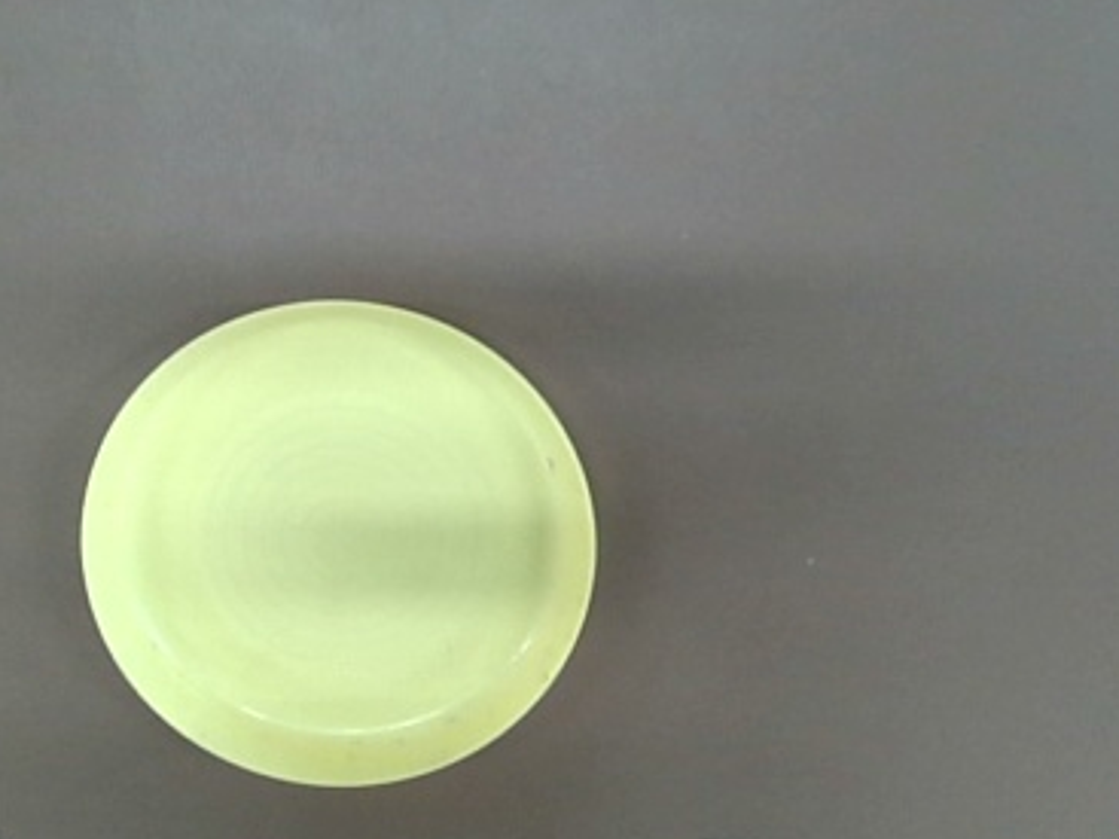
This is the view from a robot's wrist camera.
The span of the yellow plate at pixel (339, 507) from edge to edge is 7.3 inches.
